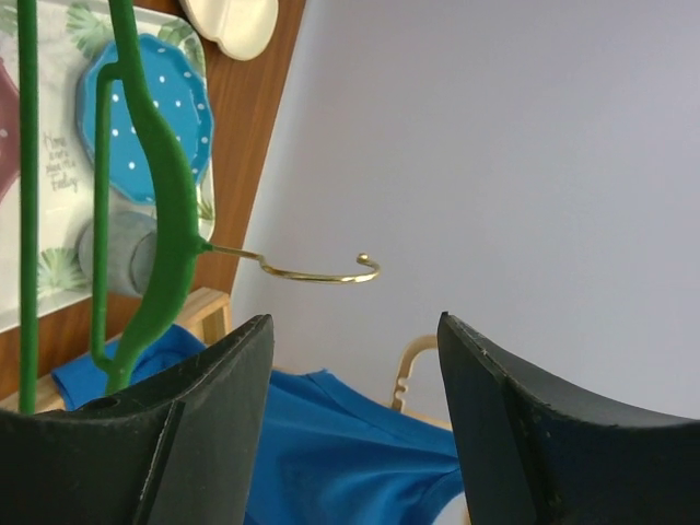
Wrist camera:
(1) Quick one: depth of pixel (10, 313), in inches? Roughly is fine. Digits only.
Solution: 17
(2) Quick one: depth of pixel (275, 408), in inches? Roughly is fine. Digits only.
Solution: 19
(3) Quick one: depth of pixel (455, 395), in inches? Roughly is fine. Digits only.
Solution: 5
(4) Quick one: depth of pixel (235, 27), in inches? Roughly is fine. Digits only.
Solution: 24
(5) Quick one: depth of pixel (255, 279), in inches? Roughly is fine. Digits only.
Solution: 32
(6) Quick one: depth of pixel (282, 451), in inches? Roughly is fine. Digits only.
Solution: 20
